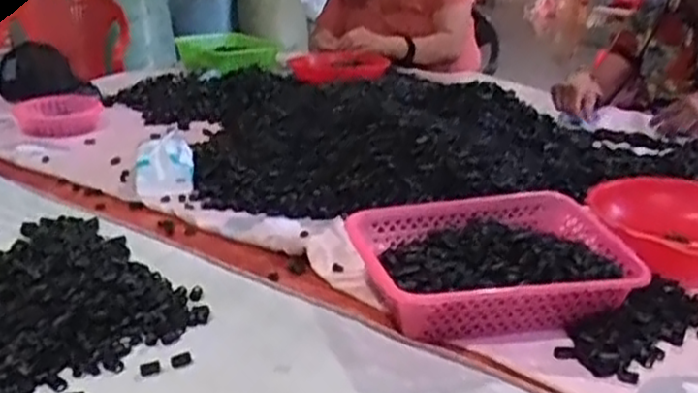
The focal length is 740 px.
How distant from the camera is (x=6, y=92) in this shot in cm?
157.9

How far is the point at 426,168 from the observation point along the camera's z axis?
107.3 centimetres

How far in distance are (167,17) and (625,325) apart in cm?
232.8

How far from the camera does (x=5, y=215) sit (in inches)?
40.62

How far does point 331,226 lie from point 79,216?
1.155 feet

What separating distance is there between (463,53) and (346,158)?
949 mm

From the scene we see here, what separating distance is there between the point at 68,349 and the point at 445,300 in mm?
371

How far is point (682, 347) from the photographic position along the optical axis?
0.802 m

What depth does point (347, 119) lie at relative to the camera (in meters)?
1.184

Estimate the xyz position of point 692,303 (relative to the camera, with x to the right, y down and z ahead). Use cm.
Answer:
(41.4, 12.9, 88.6)

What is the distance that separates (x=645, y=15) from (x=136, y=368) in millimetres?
1101

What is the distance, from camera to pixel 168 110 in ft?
4.851

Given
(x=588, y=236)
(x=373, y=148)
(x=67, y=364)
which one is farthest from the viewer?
(x=373, y=148)

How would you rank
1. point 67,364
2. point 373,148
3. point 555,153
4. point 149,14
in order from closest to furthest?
point 67,364 → point 373,148 → point 555,153 → point 149,14

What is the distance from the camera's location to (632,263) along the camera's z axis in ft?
2.733

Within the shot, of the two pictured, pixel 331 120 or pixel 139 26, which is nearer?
pixel 331 120

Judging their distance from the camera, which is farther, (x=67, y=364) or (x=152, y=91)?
(x=152, y=91)

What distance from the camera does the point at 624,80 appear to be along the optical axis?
66.31 inches

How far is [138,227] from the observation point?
3.294 feet

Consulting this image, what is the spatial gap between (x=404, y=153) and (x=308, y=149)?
0.157 metres

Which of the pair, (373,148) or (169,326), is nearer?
(169,326)

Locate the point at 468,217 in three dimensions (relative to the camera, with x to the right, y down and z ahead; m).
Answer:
(0.149, 0.027, 0.918)

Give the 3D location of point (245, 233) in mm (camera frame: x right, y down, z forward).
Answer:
(-139, 49, 990)
